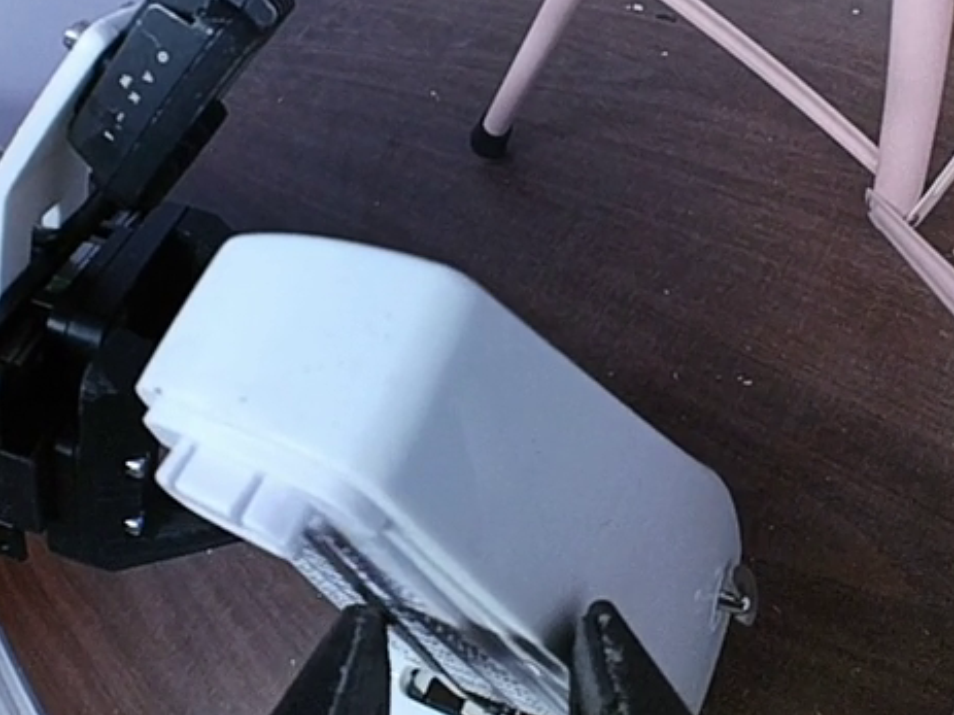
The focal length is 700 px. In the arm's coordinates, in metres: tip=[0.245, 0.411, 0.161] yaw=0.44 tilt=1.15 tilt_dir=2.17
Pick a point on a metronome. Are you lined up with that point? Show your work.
Metronome: at (458, 450)
Going straight down, the gripper lands at: (478, 633)
Offset right in the picture ≈ 0.007 m (measured parallel to the ground, though from here the point appears left of the landing spot)
Offset up in the picture ≈ 0.018 m
Picture right, in the arm's axes = (cos(yaw), sin(yaw)) = (cos(0.44), sin(0.44)) = (0.905, 0.426)
Picture up, in the arm's axes = (-sin(yaw), cos(yaw)) = (-0.426, 0.905)
Move = offset right · picture right + offset up · picture up = 0.007 · (0.905, 0.426) + 0.018 · (-0.426, 0.905) = (-0.001, 0.019) m
Goal = tip + move = (0.245, 0.411) + (-0.001, 0.019) = (0.244, 0.430) m
Length of the move = √((-0.001)² + 0.019²) = 0.019 m
Lined up (within 0.02 m)? 0.019 < 0.02, so yes
